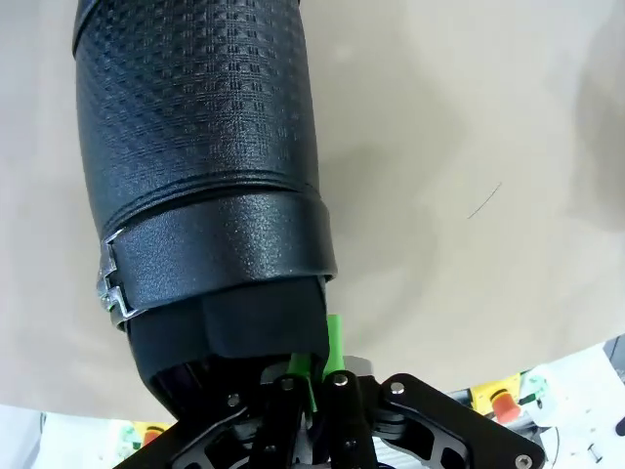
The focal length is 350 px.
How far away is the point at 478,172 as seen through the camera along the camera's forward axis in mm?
177

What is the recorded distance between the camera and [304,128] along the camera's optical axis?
0.109 m

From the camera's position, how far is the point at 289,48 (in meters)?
0.105

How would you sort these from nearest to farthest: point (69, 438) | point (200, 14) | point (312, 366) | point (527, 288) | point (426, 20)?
point (200, 14), point (312, 366), point (426, 20), point (527, 288), point (69, 438)

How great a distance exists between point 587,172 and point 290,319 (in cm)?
21.7

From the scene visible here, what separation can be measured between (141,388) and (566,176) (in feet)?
1.112

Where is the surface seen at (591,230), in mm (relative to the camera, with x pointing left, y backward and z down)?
(-208, -208, -8)

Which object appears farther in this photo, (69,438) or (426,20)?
(69,438)

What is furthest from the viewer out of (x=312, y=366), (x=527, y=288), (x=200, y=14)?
(x=527, y=288)

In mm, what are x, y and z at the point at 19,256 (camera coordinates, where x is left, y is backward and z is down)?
(189, -171, 10)

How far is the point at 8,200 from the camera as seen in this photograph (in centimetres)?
15.3

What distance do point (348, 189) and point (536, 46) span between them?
13.2cm

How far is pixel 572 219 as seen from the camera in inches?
7.89

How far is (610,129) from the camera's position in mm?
168

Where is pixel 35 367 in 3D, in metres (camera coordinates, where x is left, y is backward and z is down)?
(0.238, -0.222, 0.109)

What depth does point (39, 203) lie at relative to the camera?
15.7cm

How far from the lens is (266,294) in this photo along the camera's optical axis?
0.097 meters

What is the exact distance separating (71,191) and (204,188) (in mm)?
120

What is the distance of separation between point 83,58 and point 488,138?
0.188 m

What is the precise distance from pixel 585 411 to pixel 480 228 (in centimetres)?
44.1

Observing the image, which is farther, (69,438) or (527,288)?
(69,438)

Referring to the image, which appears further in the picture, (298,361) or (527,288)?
(527,288)

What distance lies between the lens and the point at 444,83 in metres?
0.152
